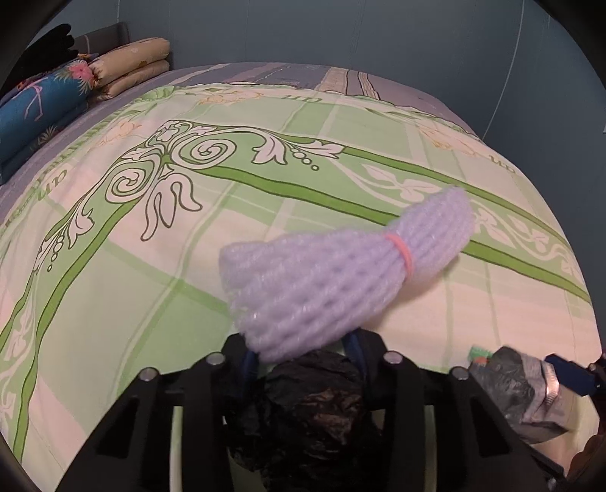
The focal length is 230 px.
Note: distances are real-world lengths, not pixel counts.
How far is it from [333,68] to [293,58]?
0.884 ft

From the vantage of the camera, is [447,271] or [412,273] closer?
[412,273]

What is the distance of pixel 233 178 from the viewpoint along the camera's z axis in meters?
0.175

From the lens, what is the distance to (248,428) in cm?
6.3

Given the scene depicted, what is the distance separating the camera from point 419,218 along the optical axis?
11.8 centimetres

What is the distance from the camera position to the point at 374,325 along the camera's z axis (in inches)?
4.56

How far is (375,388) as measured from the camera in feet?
0.227

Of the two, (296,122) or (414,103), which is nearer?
(296,122)

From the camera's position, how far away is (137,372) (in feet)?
0.289

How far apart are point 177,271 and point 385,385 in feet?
0.403

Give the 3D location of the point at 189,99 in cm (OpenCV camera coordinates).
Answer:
(-20.4, -28.4, 31.3)

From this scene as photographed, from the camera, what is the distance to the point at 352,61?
0.893 meters

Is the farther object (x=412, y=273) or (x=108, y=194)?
(x=108, y=194)

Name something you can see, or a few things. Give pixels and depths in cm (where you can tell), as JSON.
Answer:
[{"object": "lavender foam net sleeve", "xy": [341, 265]}, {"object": "crumpled black plastic bag", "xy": [314, 401], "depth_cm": 6.5}, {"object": "green-patterned bed", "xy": [133, 295], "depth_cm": 11.2}]

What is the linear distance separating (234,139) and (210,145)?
0.027 meters

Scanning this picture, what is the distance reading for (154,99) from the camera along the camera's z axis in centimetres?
34.0

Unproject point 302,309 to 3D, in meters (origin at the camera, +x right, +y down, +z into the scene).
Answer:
(0.000, 0.020, 0.091)

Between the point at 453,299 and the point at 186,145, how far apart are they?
0.278 m
